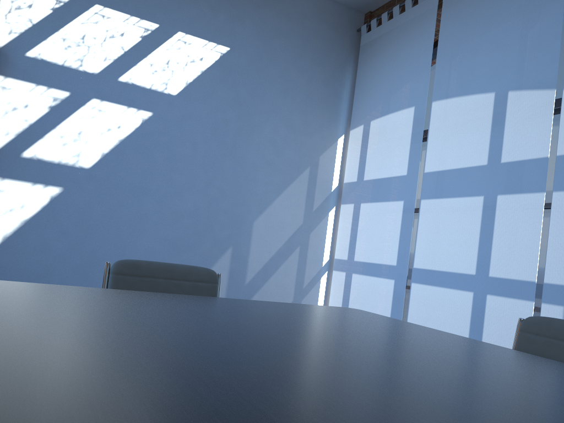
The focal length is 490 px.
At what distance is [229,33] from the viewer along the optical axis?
16.5 feet

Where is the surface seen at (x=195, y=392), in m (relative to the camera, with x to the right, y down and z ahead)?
(-0.13, 0.24, 0.72)

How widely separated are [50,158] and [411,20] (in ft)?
12.1

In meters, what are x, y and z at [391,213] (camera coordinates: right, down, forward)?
(1.07, -0.17, 4.76)

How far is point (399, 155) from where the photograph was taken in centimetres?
478

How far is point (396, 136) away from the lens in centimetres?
487

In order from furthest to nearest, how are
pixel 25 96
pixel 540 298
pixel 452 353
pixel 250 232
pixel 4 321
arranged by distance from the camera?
pixel 250 232 > pixel 25 96 > pixel 540 298 > pixel 452 353 > pixel 4 321

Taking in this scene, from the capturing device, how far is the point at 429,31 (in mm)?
4644

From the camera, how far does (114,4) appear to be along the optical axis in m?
4.51

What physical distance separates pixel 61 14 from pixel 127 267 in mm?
3217

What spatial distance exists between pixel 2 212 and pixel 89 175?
770 mm

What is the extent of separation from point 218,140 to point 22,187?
6.10 ft

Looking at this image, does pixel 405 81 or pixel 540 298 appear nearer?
pixel 540 298

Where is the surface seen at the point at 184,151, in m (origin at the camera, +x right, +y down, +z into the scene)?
(-0.97, -0.78, 4.83)

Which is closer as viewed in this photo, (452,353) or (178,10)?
(452,353)

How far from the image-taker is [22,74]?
418 cm

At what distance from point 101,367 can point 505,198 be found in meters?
3.49

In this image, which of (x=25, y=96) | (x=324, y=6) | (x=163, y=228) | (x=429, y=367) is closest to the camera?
(x=429, y=367)

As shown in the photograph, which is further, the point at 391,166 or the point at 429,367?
the point at 391,166

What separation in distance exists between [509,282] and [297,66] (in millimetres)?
3246

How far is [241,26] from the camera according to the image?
509cm

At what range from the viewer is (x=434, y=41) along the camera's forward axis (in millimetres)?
5250

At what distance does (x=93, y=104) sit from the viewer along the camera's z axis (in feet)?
14.6
